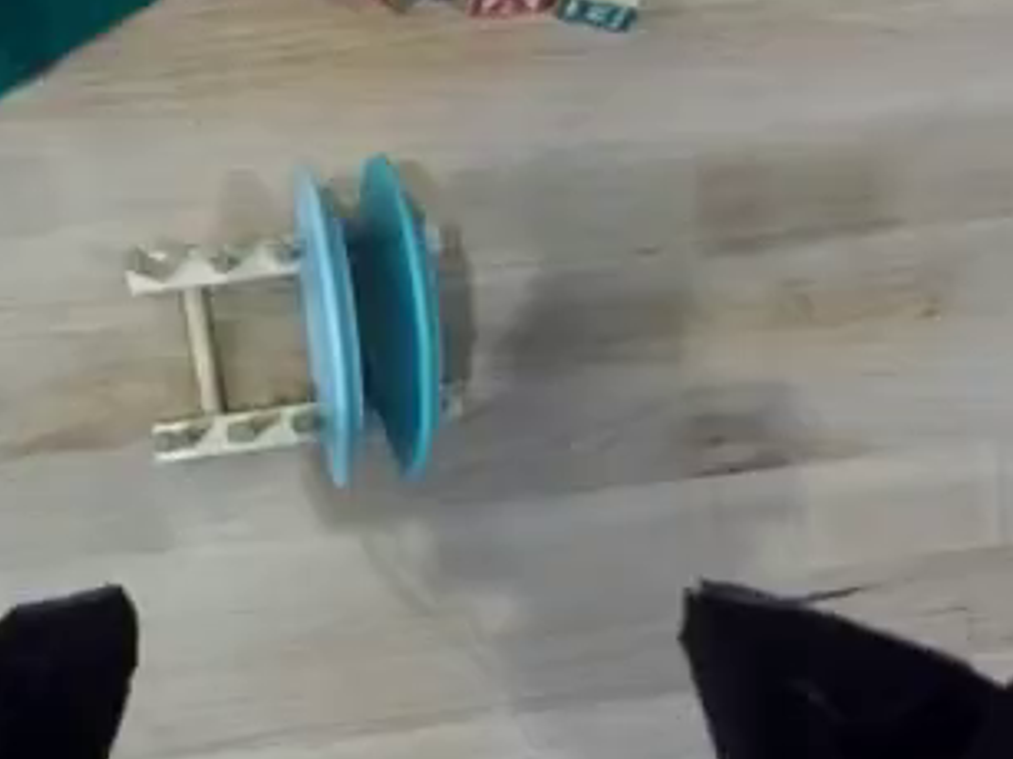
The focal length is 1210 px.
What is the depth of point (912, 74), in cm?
49.2
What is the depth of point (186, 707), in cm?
51.4
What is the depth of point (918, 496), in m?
0.511
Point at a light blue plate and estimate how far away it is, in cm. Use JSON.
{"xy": [325, 252], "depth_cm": 38.6}
